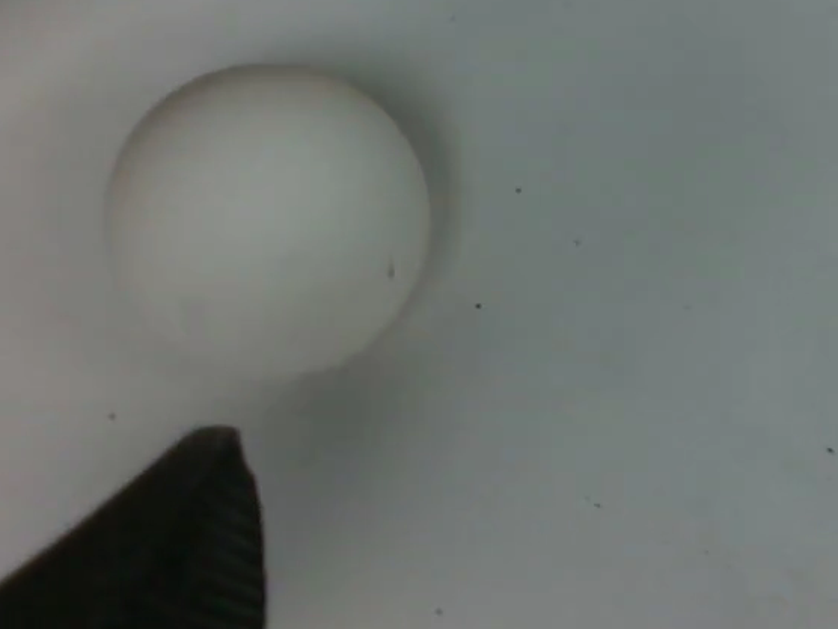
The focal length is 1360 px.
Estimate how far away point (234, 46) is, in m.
0.201
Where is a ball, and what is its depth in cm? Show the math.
Position in the image: (270, 187)
Opposite edges: (115, 169), (420, 271)
Span in pixels = sqrt((420 - 115)^2 + (271 - 169)^2) = 322 px
Real span: about 3.8 cm
Depth = focal length * real span / span in pixels = 1360 * 3.8 / 322 = 16.0 cm
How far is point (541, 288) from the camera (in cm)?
19.2
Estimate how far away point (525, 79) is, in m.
0.205
